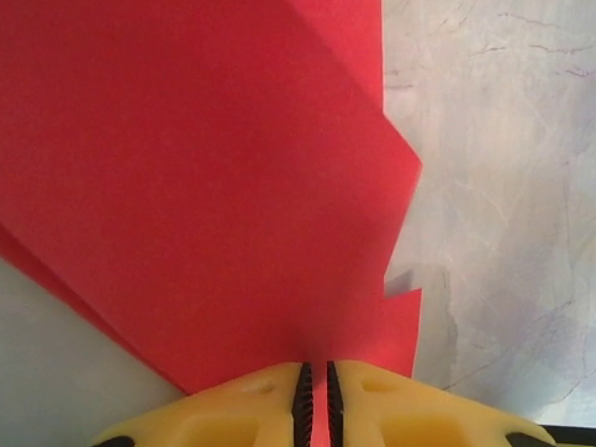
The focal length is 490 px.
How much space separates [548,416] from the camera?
18.9 cm

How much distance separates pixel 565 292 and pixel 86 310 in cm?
14.9

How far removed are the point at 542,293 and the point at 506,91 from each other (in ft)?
0.242

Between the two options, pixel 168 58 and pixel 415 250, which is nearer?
pixel 168 58

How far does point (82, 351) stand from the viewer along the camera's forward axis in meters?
0.068

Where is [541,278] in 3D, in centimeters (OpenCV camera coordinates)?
(7.3, 1.7, 14.4)

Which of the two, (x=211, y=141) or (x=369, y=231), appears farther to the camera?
(x=369, y=231)

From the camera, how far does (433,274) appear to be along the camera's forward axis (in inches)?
4.34

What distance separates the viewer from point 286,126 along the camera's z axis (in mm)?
71

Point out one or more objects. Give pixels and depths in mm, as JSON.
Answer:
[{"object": "counter", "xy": [567, 88], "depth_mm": 117}]

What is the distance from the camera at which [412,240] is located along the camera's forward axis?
0.101m

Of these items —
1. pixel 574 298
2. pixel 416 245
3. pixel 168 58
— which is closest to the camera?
pixel 168 58

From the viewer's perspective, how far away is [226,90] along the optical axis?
2.53 inches

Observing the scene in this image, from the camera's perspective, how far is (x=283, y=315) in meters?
0.084

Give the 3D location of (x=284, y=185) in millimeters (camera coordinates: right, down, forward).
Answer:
(-2, -6, 75)

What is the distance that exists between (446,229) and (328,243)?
0.036m

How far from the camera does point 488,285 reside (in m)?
0.127

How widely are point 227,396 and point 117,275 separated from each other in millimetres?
25
